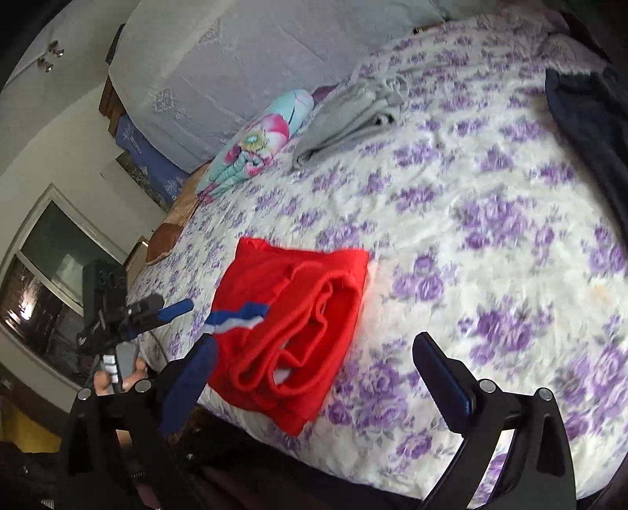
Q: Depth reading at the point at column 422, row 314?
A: 15.6 centimeters
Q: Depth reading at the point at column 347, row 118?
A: 36.5 centimeters
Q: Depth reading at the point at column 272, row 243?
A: 35.9 centimeters
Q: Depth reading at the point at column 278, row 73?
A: 70.3 centimeters
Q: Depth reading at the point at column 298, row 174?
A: 47.1 centimeters
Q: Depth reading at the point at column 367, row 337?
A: 17.0 centimeters
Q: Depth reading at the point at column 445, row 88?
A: 33.0 centimeters
